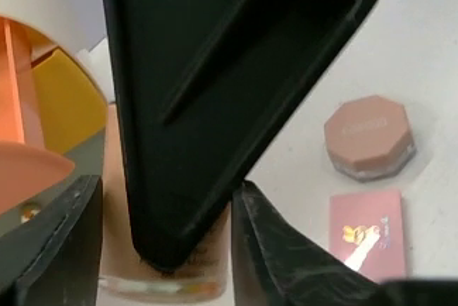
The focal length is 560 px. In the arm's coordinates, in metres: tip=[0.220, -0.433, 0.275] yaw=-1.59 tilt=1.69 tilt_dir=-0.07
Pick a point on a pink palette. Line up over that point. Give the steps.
Pink palette: at (365, 219)
Where the gripper would land: (168, 191)
Gap right in the image ≈ 0.037 m
Gap up in the image ≈ 0.153 m (as if seen from straight overhead; perspective puts the point's pixel below the landing spot)
Image right, in the arm's axes = (cos(yaw), sin(yaw)) = (cos(-1.59), sin(-1.59)) = (-0.019, -1.000)
Image up, in the arm's axes = (-sin(yaw), cos(yaw)) = (1.000, -0.019)
Move = gap right × image right + gap up × image up = 0.037 × (-0.019, -1.000) + 0.153 × (1.000, -0.019) = (0.152, -0.040) m
Target = tip + move = (0.220, -0.433) + (0.152, -0.040) = (0.372, -0.473) m
Length of the move = √(0.152² + (-0.040)²) = 0.157 m
Already lined up (within 0.02 m)? 0.157 ≥ 0.02, so no
